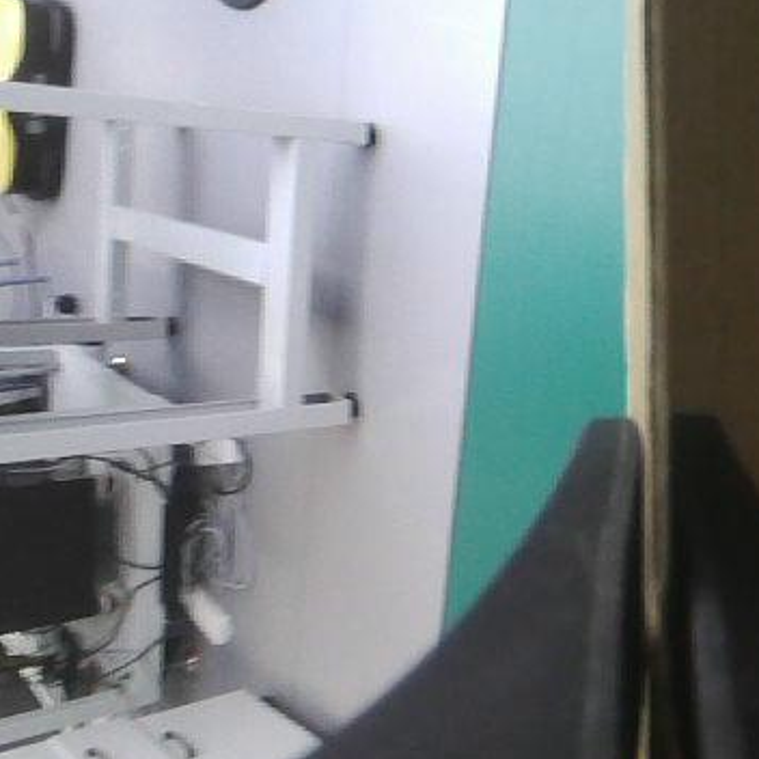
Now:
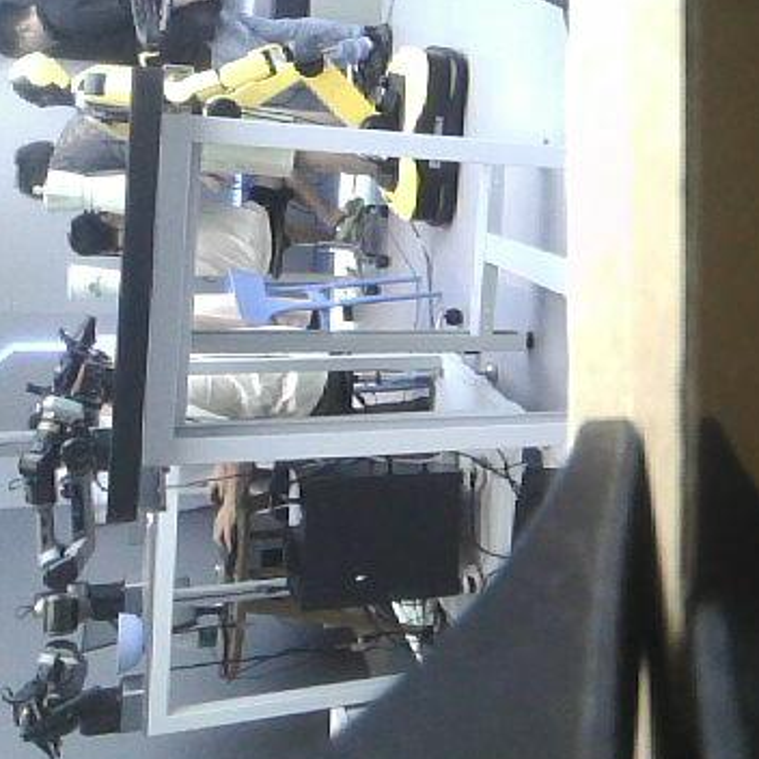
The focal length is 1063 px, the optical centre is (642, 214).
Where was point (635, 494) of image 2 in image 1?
on the gripper
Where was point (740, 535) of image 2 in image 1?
on the gripper
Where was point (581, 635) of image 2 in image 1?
on the gripper
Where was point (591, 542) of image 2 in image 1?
on the gripper
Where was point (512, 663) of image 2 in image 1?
on the gripper
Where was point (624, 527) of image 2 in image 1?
on the gripper
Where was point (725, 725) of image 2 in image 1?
on the gripper
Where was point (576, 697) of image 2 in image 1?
on the gripper
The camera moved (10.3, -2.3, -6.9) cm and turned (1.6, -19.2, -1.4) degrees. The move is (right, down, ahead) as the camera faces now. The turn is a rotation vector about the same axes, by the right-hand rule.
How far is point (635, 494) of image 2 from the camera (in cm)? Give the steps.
Match in image 1: it moves with the camera, so can't triangulate
Depth by eye ≈ 9.9 cm
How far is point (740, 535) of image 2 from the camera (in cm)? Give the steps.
Match in image 1: it moves with the camera, so can't triangulate
Depth by eye ≈ 8.9 cm
